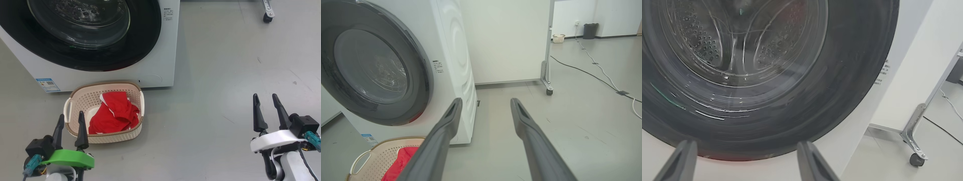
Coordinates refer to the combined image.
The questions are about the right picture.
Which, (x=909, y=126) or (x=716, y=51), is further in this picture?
(x=909, y=126)

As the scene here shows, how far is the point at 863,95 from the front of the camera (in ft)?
1.32

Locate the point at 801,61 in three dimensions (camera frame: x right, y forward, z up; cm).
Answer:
(-0.3, 40.6, 4.4)

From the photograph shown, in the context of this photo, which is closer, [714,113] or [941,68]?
[714,113]

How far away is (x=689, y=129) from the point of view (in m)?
0.40

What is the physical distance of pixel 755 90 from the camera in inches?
16.58

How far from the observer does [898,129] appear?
1190 millimetres

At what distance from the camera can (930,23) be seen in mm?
1018

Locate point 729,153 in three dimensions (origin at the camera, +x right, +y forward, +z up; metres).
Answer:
(-0.123, 0.413, -0.107)

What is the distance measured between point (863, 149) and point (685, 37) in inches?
35.76

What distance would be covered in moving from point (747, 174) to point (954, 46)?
933mm

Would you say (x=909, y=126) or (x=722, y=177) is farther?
(x=909, y=126)

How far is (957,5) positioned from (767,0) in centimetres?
86.0

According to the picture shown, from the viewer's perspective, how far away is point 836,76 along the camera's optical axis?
0.40 metres

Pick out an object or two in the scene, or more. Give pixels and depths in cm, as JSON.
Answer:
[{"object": "steel drum", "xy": [730, 38], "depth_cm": 41.0}]

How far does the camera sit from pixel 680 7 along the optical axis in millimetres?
383

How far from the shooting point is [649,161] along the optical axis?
450mm

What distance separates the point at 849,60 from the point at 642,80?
1.042 feet
